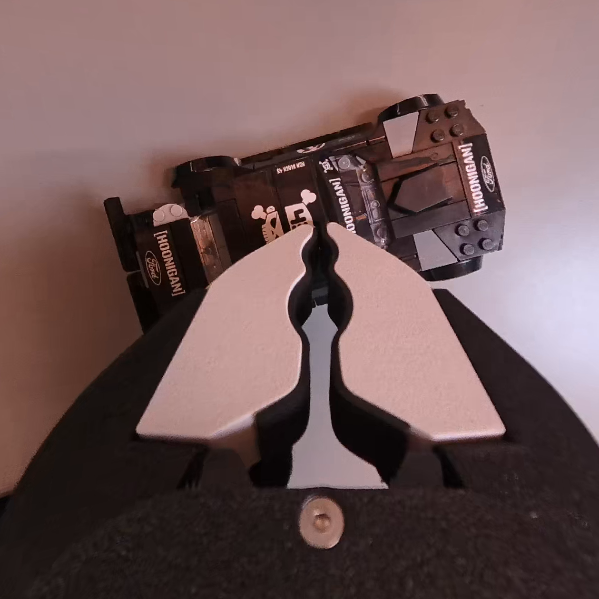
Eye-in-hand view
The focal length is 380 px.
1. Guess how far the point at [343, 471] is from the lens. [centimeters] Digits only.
20.6
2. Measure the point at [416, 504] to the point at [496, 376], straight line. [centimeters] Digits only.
3.2
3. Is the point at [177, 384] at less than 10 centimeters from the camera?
yep
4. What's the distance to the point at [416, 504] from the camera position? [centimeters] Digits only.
5.4
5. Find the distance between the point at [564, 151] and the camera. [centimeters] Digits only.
16.9
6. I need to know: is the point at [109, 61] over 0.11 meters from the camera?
yep
